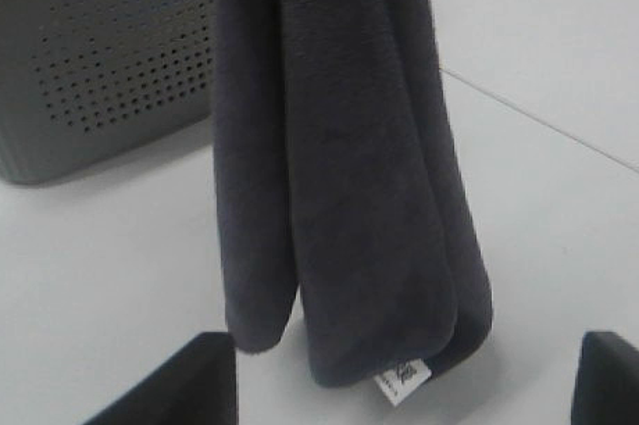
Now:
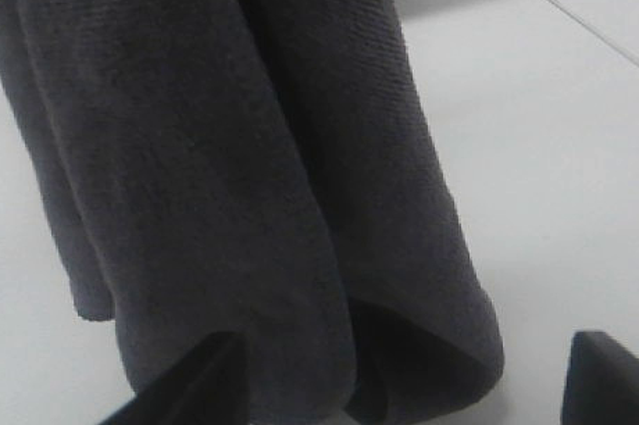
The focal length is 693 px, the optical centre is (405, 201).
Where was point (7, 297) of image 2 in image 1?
hidden
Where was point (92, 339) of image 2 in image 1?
hidden
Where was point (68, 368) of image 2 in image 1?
hidden
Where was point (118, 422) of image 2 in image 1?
on the gripper
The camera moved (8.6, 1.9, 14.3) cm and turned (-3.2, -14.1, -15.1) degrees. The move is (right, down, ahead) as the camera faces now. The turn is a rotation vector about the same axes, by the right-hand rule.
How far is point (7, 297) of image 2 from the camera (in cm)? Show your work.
In image 1: hidden, so can't triangulate
Estimated depth ≈ 27.3 cm
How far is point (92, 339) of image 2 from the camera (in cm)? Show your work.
In image 1: hidden, so can't triangulate
Estimated depth ≈ 26.2 cm
